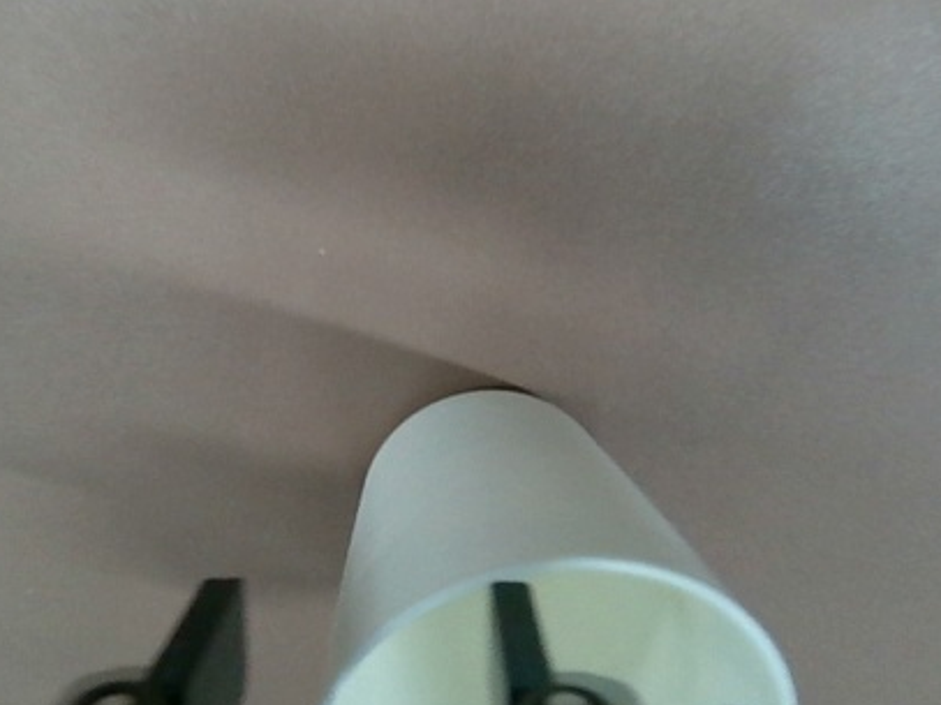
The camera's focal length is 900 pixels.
Hey, is the cup at 479,498 within 4 inches of your fingertips right now?
Yes.
